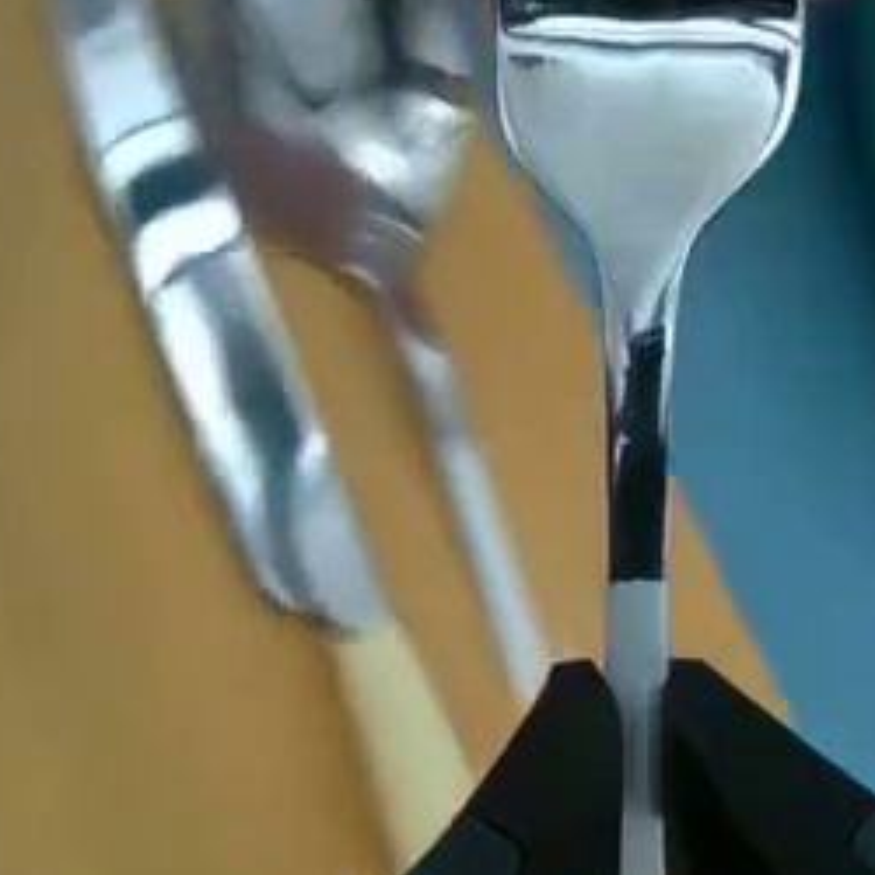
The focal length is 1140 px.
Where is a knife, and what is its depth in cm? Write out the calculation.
Location: (169, 204)
Endpoints: (181, 396), (291, 351)
Size in pixels = √((291 - 181)² + (396 - 351)²) = 119 px
Physical size ≈ 1.7 cm
Depth = focal length × physical size / size in pixels = 1140 × 1.7 / 119 = 16.3 cm
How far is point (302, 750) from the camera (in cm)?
16.3
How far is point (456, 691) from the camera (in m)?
0.18
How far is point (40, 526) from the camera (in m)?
0.15
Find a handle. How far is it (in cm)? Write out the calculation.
Location: (411, 747)
Endpoints: (364, 754), (451, 728)
Size in pixels = √((451 - 364)² + (754 - 728)²) = 91 px
Physical size ≈ 1.4 cm
Depth = focal length × physical size / size in pixels = 1140 × 1.4 / 91 = 17.5 cm
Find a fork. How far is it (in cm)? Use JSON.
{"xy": [642, 12], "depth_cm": 9.4}
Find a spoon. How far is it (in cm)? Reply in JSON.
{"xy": [334, 50], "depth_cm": 16.1}
